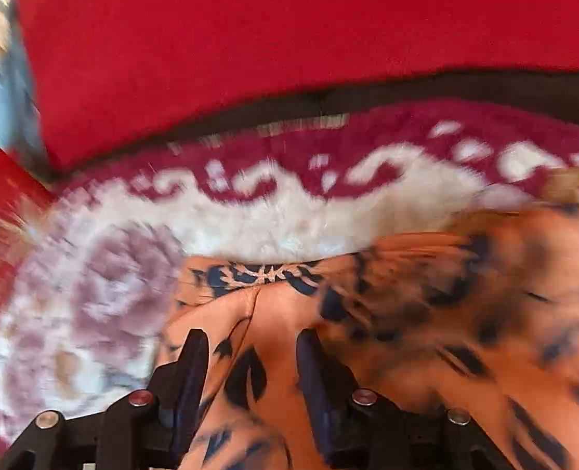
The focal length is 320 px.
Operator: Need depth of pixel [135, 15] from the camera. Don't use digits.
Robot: three hundred twenty millimetres
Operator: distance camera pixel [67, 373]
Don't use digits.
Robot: two hundred twenty-one millimetres
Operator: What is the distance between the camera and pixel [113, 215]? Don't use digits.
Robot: three hundred twelve millimetres
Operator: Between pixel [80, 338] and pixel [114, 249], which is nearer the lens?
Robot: pixel [80, 338]
